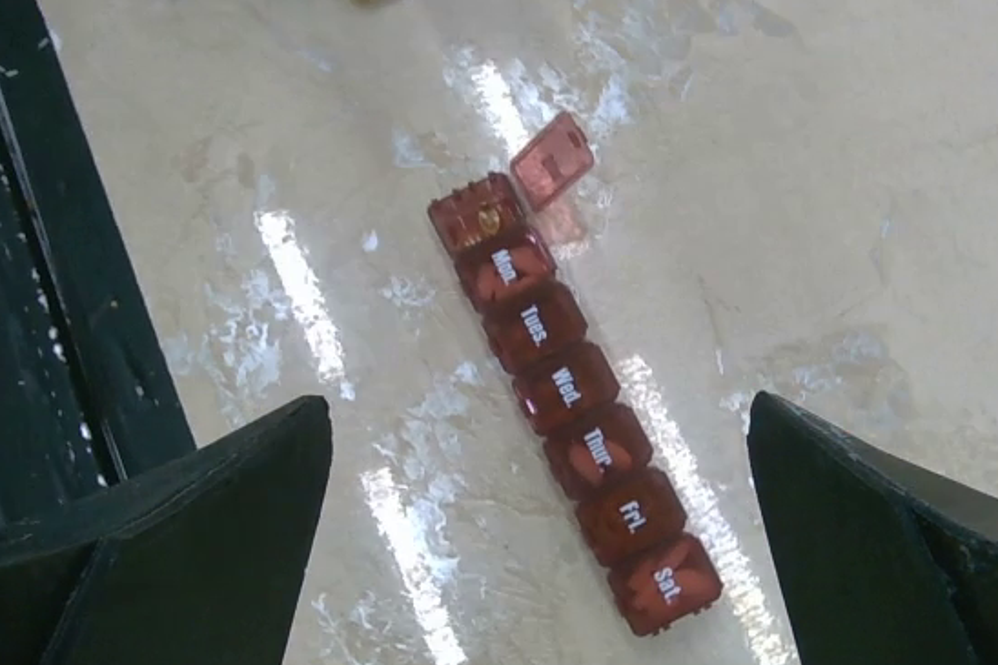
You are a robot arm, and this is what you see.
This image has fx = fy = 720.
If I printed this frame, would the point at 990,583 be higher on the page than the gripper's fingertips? No.
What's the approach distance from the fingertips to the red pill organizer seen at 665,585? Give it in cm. 1.7 centimeters.
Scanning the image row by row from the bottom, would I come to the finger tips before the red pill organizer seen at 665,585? No.
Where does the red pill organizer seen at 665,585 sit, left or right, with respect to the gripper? That's right.
